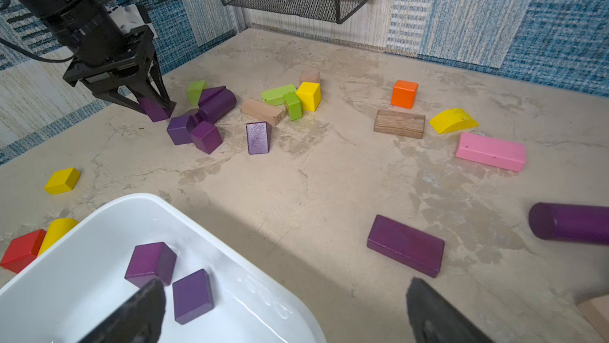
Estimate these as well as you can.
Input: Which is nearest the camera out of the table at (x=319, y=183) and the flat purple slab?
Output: The flat purple slab.
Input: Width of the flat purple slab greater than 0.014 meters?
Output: Yes.
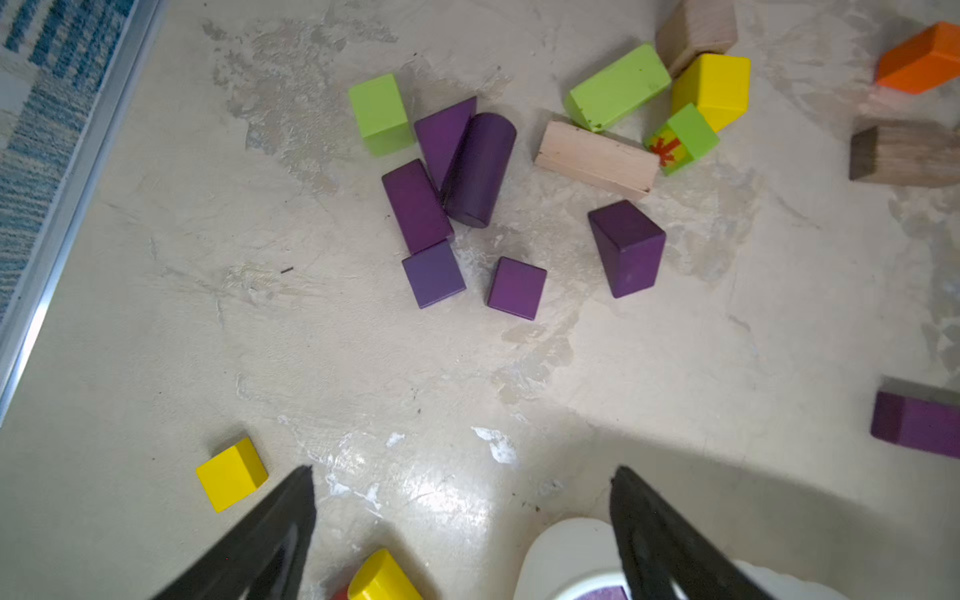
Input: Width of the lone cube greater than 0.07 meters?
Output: No.
